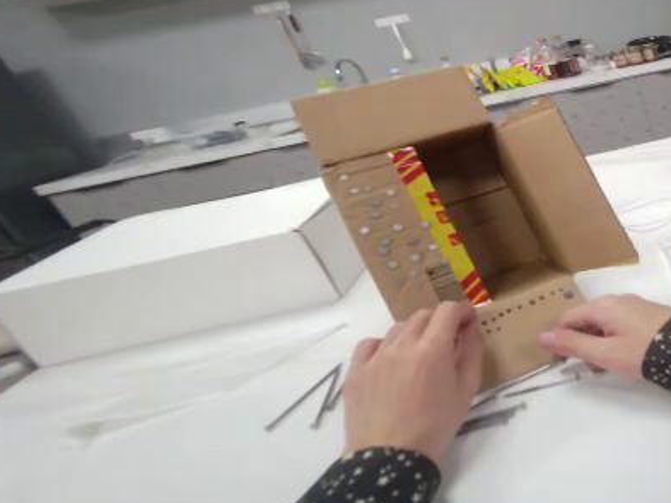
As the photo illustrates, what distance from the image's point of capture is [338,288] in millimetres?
789

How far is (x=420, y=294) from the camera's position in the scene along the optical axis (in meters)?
0.509

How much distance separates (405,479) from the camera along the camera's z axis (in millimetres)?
377

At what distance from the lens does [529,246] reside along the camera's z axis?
0.638m

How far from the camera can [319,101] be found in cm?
50.6

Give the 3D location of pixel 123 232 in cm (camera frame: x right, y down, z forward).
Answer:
(-25.1, -4.7, 96.0)

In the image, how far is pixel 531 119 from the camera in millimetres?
431

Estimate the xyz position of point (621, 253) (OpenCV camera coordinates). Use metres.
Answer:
(0.216, 0.018, 0.428)

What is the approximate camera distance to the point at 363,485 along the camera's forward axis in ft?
1.249

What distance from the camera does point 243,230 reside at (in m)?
0.815

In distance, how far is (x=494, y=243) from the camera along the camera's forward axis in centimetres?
64.6
